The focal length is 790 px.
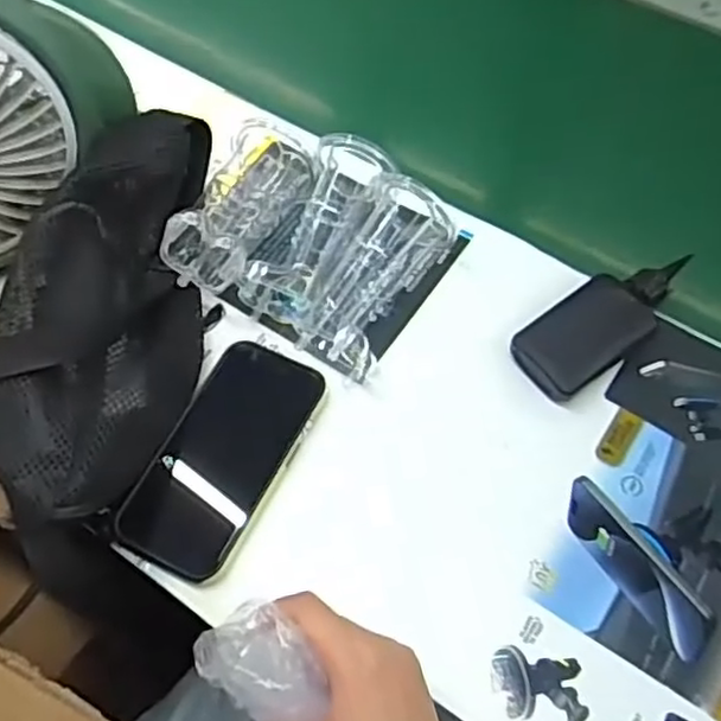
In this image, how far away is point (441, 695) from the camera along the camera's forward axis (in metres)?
0.434

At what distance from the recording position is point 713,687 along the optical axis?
16.72 inches

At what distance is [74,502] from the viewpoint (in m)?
0.431

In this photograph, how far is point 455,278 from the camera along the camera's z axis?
0.560m

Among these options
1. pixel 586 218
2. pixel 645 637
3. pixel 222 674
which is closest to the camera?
pixel 222 674

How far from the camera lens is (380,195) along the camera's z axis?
0.552 m

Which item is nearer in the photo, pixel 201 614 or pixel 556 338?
pixel 201 614

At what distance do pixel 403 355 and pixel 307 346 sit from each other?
6.5cm

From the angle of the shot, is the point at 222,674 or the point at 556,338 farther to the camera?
the point at 556,338

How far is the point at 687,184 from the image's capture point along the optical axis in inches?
36.80

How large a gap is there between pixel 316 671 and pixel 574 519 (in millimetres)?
187

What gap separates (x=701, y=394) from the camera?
1.665 ft

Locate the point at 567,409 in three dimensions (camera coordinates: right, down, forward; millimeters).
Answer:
(135, 32, 505)

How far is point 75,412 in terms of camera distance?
45.5 centimetres

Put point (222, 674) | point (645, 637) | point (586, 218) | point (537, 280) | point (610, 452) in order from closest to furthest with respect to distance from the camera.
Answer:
point (222, 674)
point (645, 637)
point (610, 452)
point (537, 280)
point (586, 218)

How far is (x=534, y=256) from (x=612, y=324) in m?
0.078

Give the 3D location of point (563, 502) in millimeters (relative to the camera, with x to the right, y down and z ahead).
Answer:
(126, 87, 481)

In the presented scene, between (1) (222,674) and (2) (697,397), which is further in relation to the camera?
(2) (697,397)

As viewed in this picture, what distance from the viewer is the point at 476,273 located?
0.555m

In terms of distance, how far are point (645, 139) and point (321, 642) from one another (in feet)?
2.610

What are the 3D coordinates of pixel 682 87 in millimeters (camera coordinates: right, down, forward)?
(358, -302, 854)

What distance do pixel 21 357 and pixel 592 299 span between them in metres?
0.362

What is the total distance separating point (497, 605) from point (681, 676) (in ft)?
0.343
